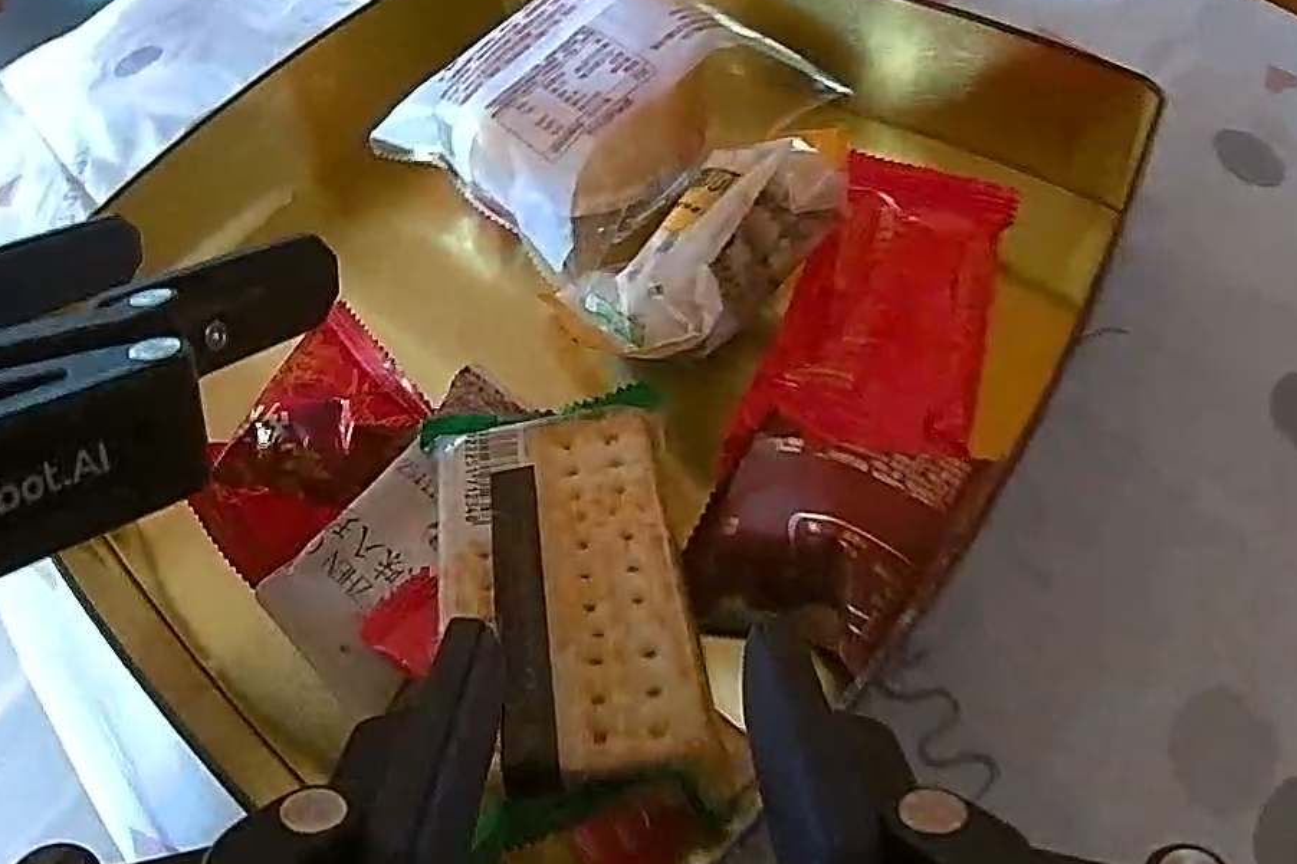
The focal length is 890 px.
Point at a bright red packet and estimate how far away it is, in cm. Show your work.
Pixel: (873, 360)
Edge pixels: (785, 313), (981, 360)
Span in the image = sqrt((981 - 785)^2 + (360 - 313)^2) = 202 px
Physical span: about 5.2 cm
Depth = focal length * physical span / span in the image = 890 * 5.2 / 202 = 22.9 cm
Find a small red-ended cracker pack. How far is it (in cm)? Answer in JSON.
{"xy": [338, 411], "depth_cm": 21.6}
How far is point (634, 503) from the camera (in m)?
0.179
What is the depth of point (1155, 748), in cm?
15.6
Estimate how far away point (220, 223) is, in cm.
30.2
